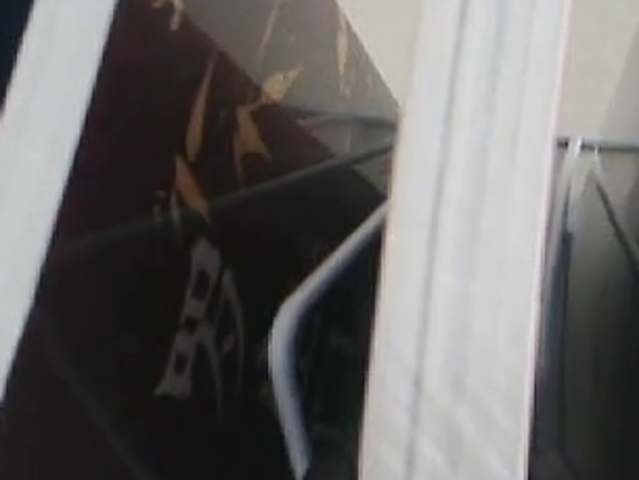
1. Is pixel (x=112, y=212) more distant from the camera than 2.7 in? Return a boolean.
True
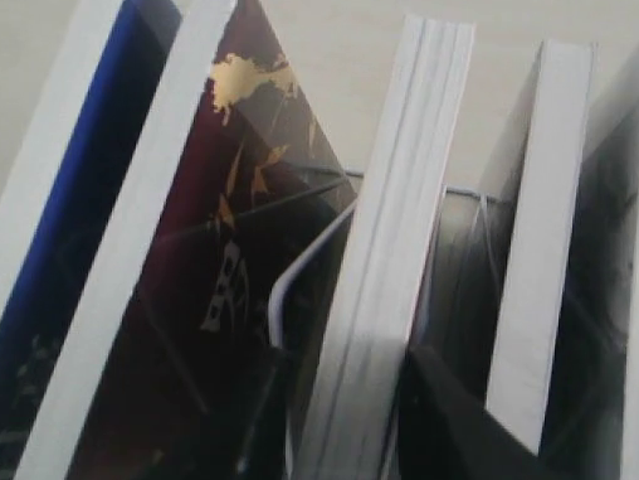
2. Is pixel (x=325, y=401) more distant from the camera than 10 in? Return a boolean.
False
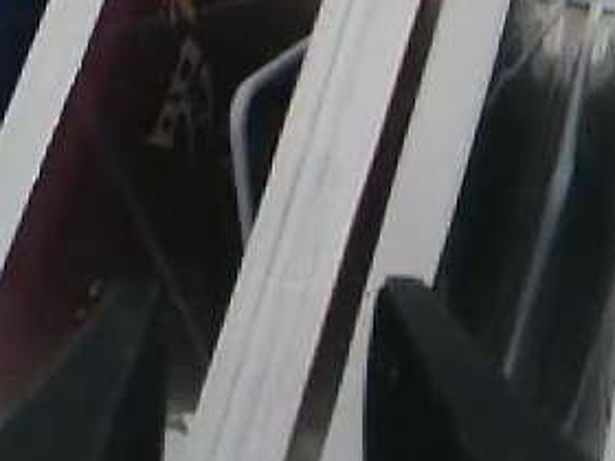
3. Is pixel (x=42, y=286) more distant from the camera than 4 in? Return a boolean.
True
